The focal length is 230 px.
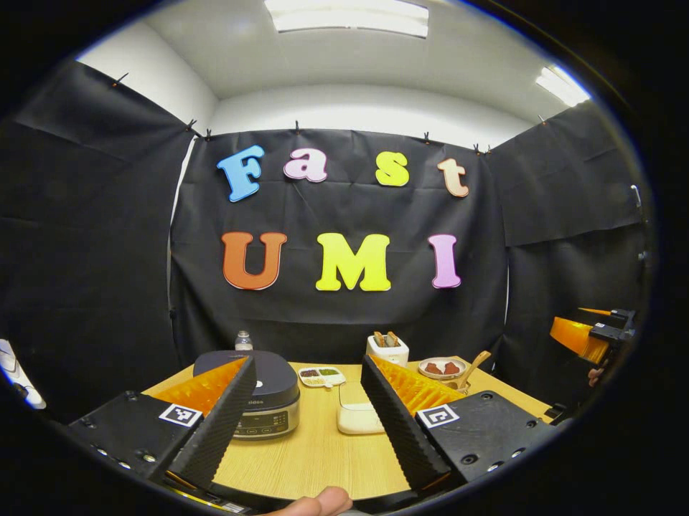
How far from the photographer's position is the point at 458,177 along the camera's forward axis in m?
1.091

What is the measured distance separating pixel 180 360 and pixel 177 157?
1180 millimetres

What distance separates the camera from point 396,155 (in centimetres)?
110.0

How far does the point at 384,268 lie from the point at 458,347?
1.784 feet

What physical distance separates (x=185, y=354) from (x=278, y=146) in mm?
1294

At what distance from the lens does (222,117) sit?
1258 mm

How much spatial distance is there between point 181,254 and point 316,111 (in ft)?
4.225

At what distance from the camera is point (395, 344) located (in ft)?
2.227

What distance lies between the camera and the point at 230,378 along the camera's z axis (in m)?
0.103

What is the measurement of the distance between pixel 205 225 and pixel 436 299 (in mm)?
1126

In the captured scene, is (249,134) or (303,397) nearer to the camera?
(303,397)

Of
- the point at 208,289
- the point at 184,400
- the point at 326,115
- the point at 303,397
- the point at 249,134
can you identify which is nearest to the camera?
the point at 184,400

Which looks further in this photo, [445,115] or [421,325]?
[445,115]

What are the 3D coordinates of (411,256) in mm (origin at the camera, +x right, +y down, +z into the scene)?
(302, -9, 997)

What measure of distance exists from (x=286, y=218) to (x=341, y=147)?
20.79 inches

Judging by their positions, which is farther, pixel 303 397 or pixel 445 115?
pixel 445 115

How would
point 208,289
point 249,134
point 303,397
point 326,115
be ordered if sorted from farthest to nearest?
1. point 326,115
2. point 249,134
3. point 208,289
4. point 303,397

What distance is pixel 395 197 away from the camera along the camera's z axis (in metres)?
1.055

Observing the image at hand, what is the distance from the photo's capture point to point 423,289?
95.4cm

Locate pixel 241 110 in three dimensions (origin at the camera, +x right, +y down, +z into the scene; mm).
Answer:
(-750, -1322, 1285)

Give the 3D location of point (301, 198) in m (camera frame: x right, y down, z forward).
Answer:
(-0.195, -0.314, 1.007)

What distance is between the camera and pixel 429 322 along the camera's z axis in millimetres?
918

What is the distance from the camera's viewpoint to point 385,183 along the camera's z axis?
1.062 m
